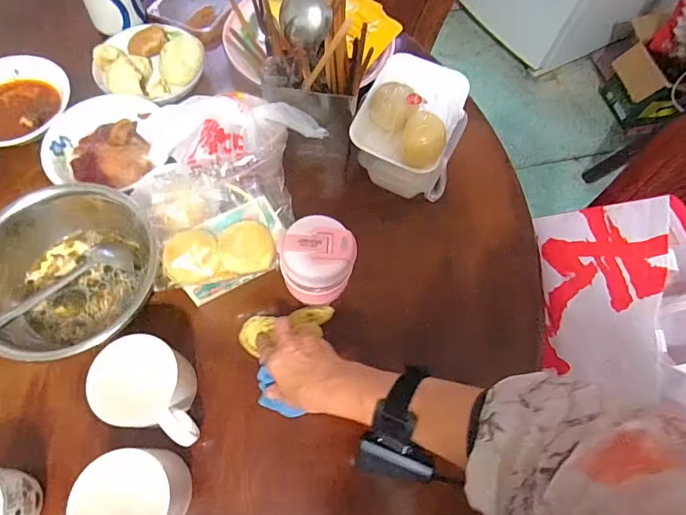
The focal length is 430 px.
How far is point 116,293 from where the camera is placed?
55.2 cm

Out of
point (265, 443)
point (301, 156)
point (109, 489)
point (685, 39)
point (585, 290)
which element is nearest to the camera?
point (109, 489)

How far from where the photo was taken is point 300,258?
0.46m

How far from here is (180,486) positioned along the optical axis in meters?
0.44

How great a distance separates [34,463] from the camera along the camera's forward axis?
0.48 metres

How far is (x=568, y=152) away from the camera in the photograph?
190.7 cm

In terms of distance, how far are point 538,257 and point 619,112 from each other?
191.1 cm

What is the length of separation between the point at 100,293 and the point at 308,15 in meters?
0.43

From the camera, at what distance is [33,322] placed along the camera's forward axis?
0.53 m

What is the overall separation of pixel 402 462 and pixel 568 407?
0.16m

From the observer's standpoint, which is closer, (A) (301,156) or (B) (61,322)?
(B) (61,322)

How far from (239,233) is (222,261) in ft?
0.13

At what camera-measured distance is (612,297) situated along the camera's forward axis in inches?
22.88

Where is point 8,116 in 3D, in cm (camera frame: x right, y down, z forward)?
(-53.9, -22.7, 67.4)

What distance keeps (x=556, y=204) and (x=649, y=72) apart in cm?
68.7

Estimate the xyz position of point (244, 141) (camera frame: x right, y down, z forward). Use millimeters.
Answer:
(-129, -150, 554)

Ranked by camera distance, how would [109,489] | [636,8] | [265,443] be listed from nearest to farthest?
1. [109,489]
2. [265,443]
3. [636,8]

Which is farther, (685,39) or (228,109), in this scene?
(685,39)

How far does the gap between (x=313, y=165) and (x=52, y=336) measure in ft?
1.46

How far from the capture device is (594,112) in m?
2.10

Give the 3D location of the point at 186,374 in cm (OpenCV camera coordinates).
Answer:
(-19.3, 14.3, 52.0)

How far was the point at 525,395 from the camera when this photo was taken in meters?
0.32

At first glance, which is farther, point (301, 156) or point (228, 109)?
point (301, 156)
